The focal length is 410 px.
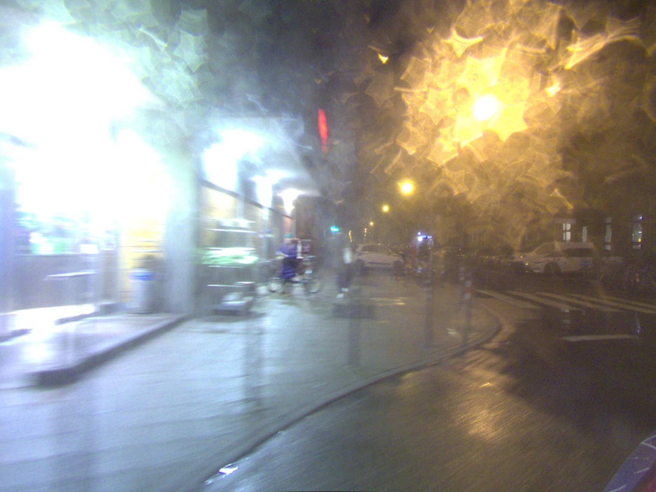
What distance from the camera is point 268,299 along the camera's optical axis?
953cm

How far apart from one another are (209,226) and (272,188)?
6020mm

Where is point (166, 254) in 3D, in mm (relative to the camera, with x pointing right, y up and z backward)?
(-2716, -138, -6822)

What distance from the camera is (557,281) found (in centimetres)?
1888

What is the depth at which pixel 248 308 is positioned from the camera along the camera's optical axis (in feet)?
26.2

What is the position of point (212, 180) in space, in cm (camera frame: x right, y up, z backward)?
(-227, 124, -795)

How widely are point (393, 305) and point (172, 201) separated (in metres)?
5.16

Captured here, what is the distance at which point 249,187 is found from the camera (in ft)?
35.7

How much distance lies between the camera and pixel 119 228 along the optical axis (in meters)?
6.70

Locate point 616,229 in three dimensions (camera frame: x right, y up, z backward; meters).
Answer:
(18.67, 1.00, -26.44)

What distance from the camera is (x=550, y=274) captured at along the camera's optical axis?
841 inches

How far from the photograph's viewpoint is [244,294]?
809 cm

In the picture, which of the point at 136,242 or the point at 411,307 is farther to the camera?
the point at 411,307

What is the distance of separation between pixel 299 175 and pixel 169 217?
7347 millimetres

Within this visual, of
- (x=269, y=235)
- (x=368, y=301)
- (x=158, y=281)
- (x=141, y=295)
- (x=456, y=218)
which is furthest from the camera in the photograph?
(x=456, y=218)

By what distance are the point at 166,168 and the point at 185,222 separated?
0.94m

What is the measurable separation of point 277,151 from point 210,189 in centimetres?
269

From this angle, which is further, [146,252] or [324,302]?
[324,302]

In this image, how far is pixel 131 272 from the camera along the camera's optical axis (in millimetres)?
6781

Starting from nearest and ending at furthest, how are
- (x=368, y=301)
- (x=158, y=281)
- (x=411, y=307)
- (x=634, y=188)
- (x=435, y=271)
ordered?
(x=158, y=281) → (x=411, y=307) → (x=368, y=301) → (x=435, y=271) → (x=634, y=188)

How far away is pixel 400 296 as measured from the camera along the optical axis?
1098 cm

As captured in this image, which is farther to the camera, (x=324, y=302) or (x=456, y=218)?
(x=456, y=218)

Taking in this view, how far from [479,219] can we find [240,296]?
52900 mm
